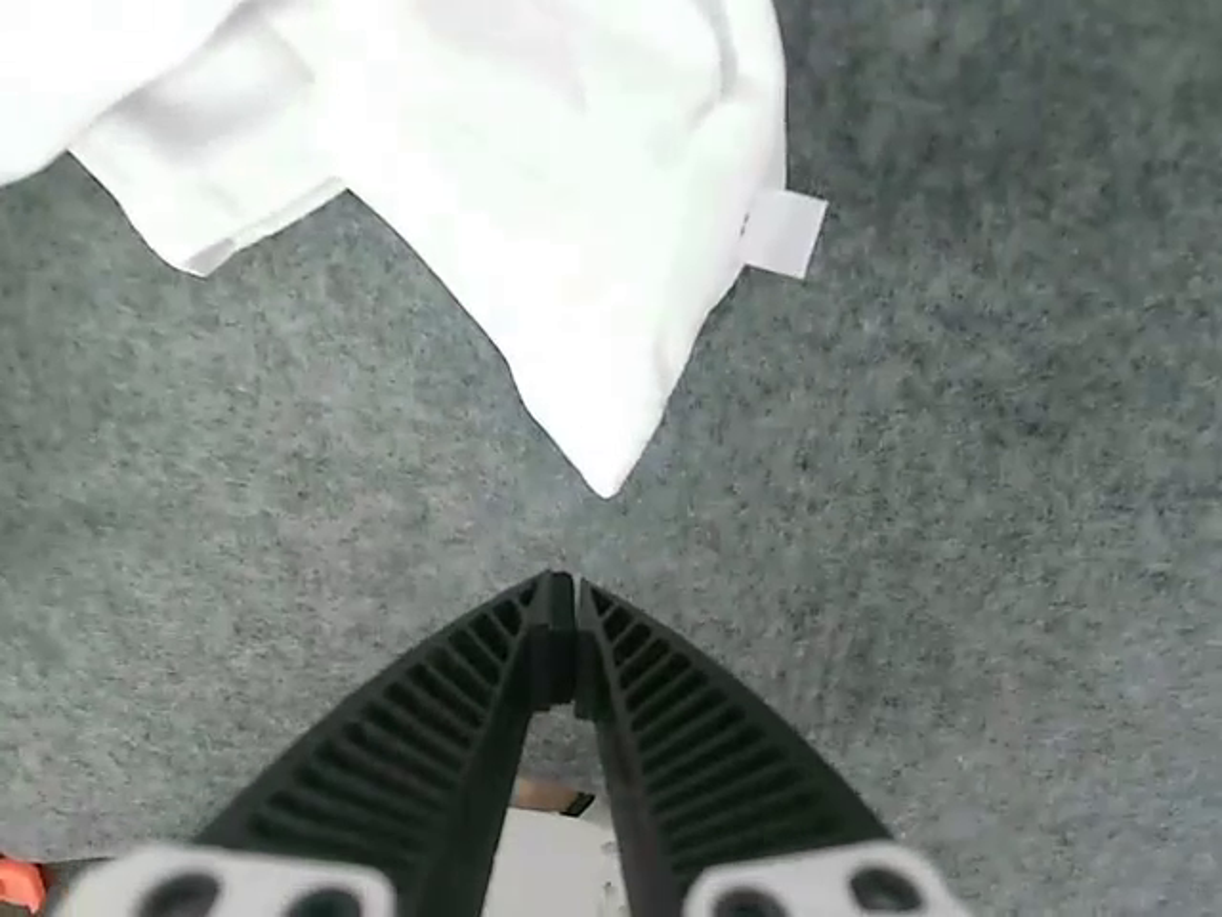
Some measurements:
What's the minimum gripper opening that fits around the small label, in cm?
1.7cm

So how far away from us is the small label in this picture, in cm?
19.3cm

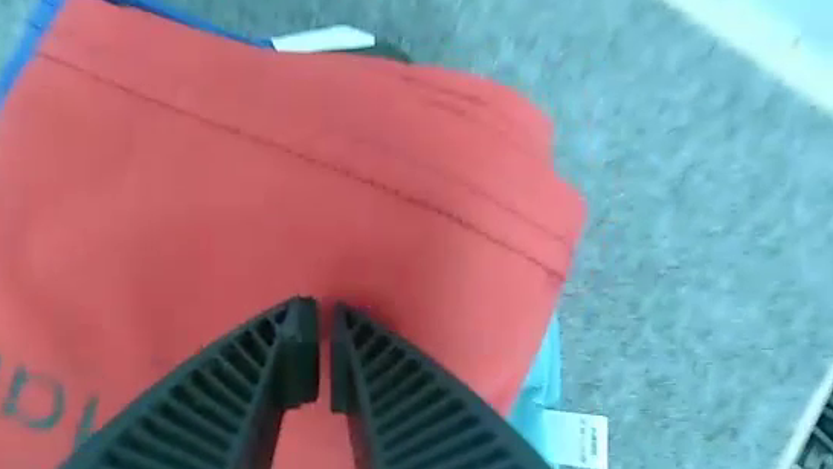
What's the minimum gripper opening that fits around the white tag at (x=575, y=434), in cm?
1.7cm

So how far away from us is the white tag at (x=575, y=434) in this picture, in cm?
18.8cm

